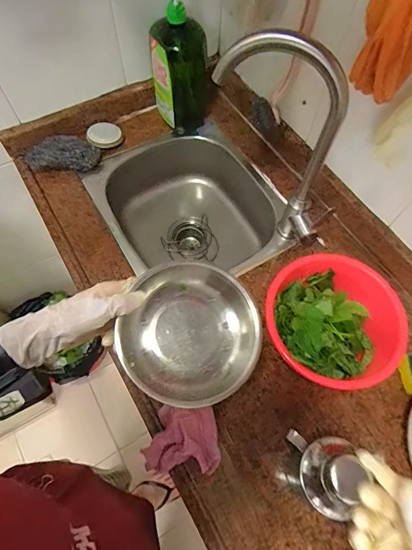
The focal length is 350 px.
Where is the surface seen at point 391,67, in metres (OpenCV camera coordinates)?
(0.257, -0.287, 0.486)

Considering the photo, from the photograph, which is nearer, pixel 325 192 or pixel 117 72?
pixel 325 192

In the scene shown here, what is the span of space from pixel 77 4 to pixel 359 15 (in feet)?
1.93

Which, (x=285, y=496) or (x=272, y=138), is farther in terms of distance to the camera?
(x=272, y=138)

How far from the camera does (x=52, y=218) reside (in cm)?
71.6

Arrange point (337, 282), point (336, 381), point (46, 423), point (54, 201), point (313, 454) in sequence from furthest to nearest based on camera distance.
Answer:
point (46, 423)
point (54, 201)
point (337, 282)
point (336, 381)
point (313, 454)

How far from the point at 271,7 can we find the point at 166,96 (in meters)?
0.29

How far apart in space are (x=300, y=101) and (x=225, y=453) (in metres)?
0.67

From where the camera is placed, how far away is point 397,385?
0.60 meters

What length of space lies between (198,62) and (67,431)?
122.9cm

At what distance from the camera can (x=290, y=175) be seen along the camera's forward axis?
77.1cm

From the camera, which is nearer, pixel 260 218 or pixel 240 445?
pixel 240 445

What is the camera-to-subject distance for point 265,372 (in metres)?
0.60

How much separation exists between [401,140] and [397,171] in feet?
0.50

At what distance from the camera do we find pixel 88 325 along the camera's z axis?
0.41 meters

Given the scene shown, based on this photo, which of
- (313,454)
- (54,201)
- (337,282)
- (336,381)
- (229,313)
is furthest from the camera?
(54,201)

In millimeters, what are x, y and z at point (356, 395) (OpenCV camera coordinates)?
(253, 202, 590)

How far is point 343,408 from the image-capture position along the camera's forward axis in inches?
22.79

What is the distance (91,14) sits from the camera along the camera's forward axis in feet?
2.67

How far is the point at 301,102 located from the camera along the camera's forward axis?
2.351 feet

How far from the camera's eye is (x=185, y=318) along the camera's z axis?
0.49 m

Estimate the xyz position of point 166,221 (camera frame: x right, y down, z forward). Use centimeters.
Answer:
(-11.2, -15.0, 98.4)

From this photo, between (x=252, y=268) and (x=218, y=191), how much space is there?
34.6 centimetres
